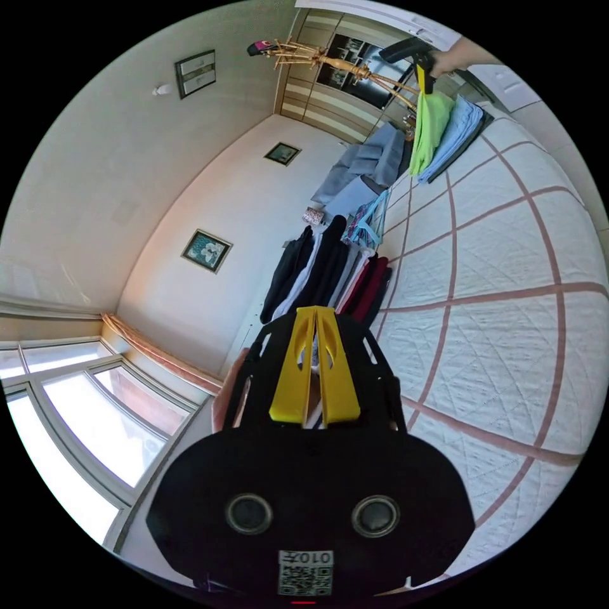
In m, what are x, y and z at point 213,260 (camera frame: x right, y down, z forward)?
(-1.483, -0.802, 2.572)

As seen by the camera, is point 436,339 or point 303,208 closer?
point 436,339

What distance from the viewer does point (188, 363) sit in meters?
2.12

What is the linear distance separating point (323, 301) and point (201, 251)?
2.81 metres

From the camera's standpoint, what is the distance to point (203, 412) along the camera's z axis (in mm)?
1694

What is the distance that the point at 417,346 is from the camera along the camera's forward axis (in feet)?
1.23

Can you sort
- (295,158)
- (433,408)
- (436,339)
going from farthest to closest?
(295,158) > (436,339) > (433,408)

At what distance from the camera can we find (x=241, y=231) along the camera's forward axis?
266.6 centimetres

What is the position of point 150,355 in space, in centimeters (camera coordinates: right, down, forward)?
(-206.9, 60.0, 177.2)

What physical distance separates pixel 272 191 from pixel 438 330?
340.8 centimetres

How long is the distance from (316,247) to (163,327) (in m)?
3.00

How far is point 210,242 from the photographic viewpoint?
2.56 m

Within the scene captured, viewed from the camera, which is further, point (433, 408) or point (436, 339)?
point (436, 339)

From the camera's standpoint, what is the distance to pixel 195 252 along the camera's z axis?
2.51m

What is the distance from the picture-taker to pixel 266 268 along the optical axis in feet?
8.89

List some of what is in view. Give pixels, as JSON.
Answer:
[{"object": "green pants", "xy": [428, 127]}, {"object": "white quilt", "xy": [507, 254]}]

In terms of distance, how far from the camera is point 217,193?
8.495ft

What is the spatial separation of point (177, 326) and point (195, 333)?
343 mm
